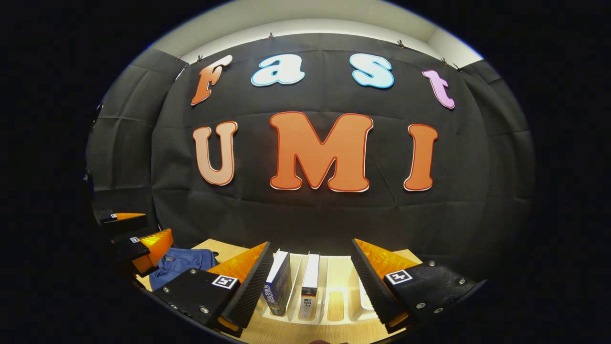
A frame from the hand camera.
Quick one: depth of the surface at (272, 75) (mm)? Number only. 520
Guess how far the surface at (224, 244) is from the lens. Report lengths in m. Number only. 0.655
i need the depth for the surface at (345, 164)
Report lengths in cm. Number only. 50.4
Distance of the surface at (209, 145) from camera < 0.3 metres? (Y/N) N
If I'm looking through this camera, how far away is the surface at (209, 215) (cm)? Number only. 61.9
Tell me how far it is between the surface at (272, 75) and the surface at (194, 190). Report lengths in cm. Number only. 71.1
